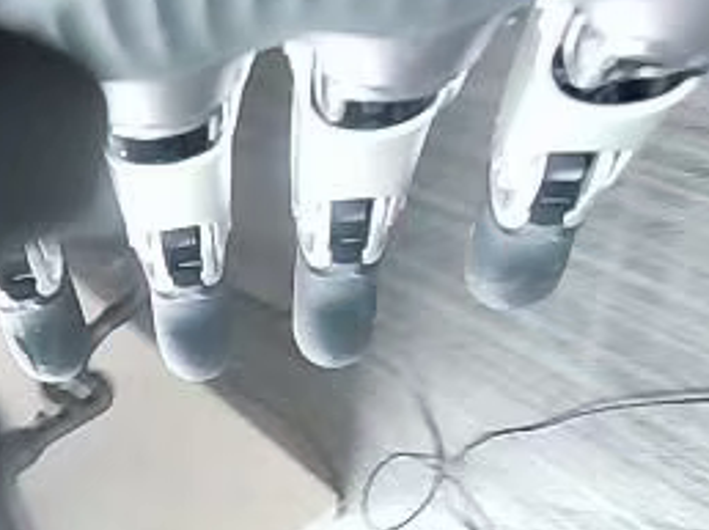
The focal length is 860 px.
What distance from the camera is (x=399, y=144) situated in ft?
0.42

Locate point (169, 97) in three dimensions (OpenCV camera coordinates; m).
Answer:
(-0.022, -0.021, 0.107)

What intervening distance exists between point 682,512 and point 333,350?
79.3 centimetres

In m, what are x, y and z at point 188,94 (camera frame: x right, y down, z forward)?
(-0.020, -0.021, 0.109)

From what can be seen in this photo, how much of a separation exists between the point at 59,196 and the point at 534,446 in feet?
3.21

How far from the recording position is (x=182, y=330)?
17.1cm

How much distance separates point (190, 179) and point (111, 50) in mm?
58

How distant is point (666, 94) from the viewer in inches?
3.88

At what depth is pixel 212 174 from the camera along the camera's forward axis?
133 mm

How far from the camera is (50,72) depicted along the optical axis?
6.8 cm

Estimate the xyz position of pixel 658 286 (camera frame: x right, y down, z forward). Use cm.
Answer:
(24.8, 2.3, 84.3)

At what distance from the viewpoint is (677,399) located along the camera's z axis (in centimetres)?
85.7

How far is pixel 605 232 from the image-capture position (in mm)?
857

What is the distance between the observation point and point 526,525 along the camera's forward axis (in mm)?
1048

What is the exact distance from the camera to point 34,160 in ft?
0.22

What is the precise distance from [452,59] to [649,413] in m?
0.83
